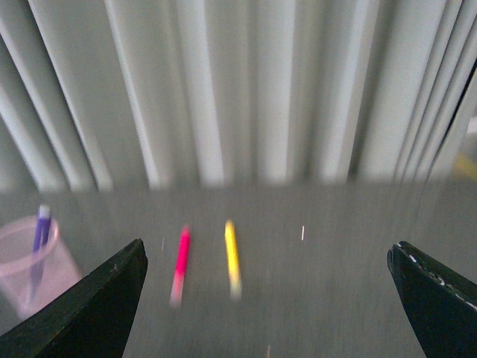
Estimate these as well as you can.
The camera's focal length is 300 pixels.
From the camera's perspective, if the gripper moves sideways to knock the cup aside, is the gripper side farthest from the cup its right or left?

Right

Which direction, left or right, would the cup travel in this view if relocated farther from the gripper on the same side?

Left

